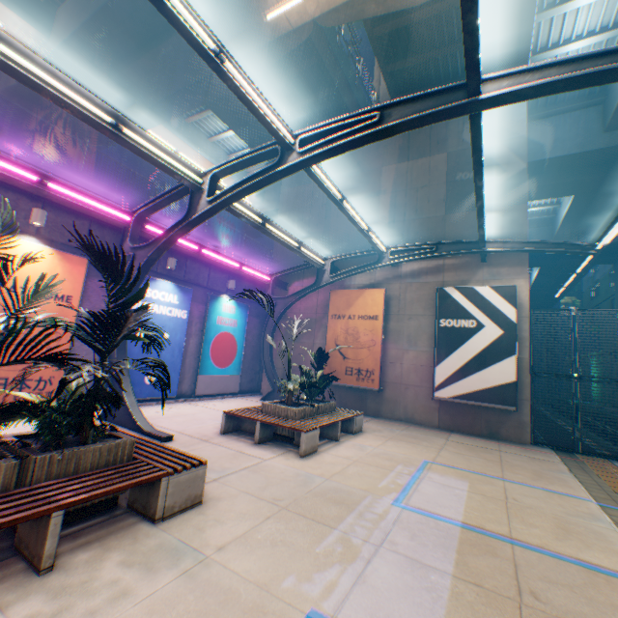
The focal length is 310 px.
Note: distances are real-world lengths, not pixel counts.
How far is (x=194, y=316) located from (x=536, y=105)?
19.0 metres

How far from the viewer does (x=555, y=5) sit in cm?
1089

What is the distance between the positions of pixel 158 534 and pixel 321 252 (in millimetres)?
14201

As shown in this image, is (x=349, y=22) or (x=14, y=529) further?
(x=349, y=22)

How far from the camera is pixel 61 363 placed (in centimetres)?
331

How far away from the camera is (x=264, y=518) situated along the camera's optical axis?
4359 millimetres

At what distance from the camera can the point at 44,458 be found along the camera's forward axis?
3.54 m

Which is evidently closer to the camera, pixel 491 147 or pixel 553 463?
pixel 553 463

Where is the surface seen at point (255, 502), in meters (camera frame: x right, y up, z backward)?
(-0.83, -2.99, -4.78)

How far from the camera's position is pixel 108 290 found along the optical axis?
14.4ft

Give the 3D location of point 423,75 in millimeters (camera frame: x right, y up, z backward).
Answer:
(5265, 10731, -14219)

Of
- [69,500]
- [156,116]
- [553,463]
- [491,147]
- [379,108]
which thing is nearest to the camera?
[69,500]

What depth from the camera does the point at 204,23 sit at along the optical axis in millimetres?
9836

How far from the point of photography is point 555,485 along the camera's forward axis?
272 inches

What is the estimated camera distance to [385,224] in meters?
15.0

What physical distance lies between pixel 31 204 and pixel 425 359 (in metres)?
14.1

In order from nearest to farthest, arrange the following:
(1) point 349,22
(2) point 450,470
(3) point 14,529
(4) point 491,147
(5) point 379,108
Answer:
(3) point 14,529
(5) point 379,108
(2) point 450,470
(1) point 349,22
(4) point 491,147

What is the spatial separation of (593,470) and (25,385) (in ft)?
50.6

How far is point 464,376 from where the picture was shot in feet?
37.4

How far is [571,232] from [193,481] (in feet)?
102

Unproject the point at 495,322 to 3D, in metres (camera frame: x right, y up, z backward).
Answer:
(6.78, -0.47, -11.22)

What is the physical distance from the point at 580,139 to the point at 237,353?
19.4 m

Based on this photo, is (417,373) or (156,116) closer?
(417,373)
